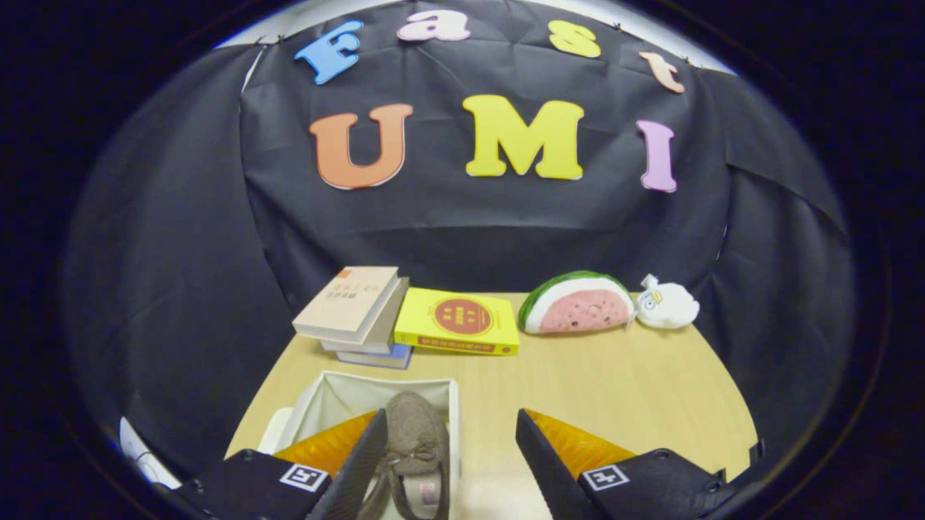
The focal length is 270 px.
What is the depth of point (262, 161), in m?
0.610
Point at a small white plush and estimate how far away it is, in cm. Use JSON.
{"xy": [665, 304], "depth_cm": 55.9}
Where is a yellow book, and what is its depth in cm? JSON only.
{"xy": [448, 320], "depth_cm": 57.1}
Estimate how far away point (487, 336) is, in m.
0.547
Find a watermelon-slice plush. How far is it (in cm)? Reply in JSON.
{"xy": [580, 302], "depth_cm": 56.7}
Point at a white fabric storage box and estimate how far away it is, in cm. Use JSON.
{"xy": [341, 395], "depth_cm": 32.9}
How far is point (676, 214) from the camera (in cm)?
70.3
